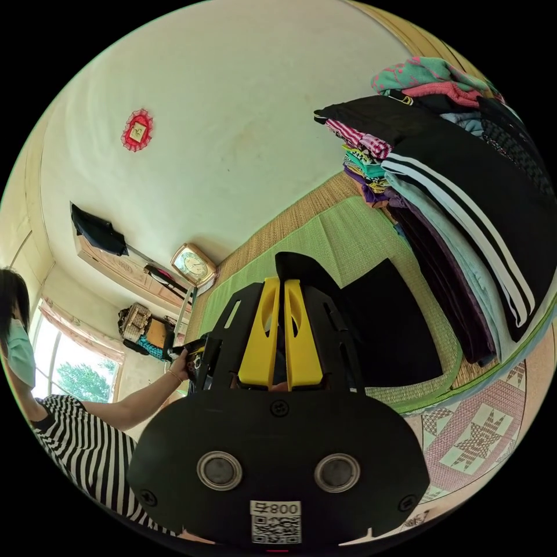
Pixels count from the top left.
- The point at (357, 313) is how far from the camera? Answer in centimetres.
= 36.9
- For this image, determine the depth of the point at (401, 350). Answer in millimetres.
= 260
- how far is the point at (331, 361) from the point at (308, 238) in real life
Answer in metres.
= 0.635
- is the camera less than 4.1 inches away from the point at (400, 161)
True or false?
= False.
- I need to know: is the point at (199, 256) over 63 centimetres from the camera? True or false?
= True.
